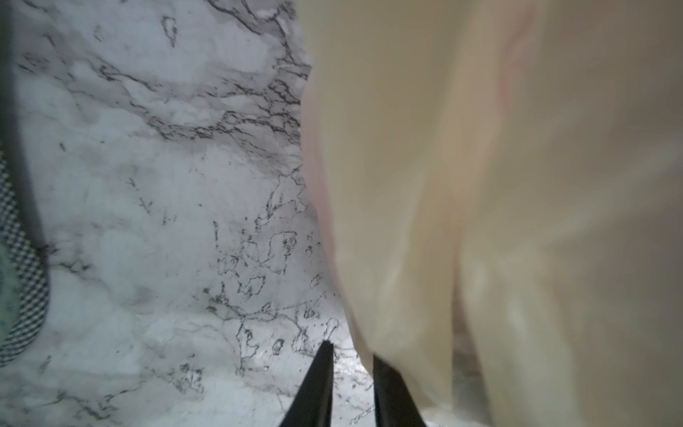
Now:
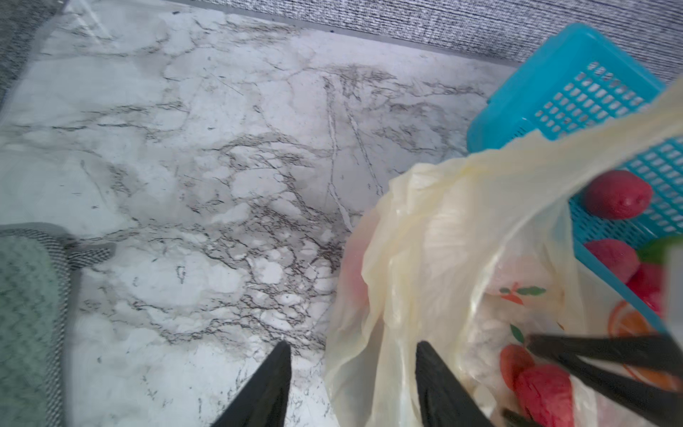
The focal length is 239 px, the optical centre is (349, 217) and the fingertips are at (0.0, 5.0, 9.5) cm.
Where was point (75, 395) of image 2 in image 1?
[37, 190]
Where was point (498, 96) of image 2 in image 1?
out of view
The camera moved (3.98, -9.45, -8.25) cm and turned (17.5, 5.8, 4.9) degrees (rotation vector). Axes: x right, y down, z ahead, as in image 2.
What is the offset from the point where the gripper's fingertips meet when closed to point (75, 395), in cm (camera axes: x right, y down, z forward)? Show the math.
In image 1: (37, 190)
Lens distortion: small
With the camera's turn undone = (37, 190) rotated by (-17.5, -5.8, -4.9) degrees = (-49, 299)
Shift in x = -49 - 75 = -124 px
Pixels from centre = -49 - 349 = -398 px
Depth = (focal length * move right - pixels from centre * move ahead) / shift = (239 * 3.98 - (-398) * (-8.25)) / (-124) = (951.22 - 3283.5) / (-124) = -2332.28 / (-124) = 18.8 cm
Right of the camera: about -21.6 cm
Down from the camera: about 13.1 cm
From the fingertips = (right, down, depth) - fingertips = (-21.6, 13.1, 18.8) - (0.0, 5.0, 9.5) = (-21.6, 8.1, 9.3) cm
Between the fingers? no
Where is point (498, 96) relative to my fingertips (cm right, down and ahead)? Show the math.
In image 1: out of view, so can't triangulate
Depth: about 22.4 cm
Right of the camera: about 14.0 cm
Down from the camera: about -10.6 cm
From the fingertips = (right, down, depth) - fingertips = (14.0, -10.6, 22.4) - (0.0, 5.0, 9.5) = (14.0, -15.6, 12.9) cm
Between the fingers? no
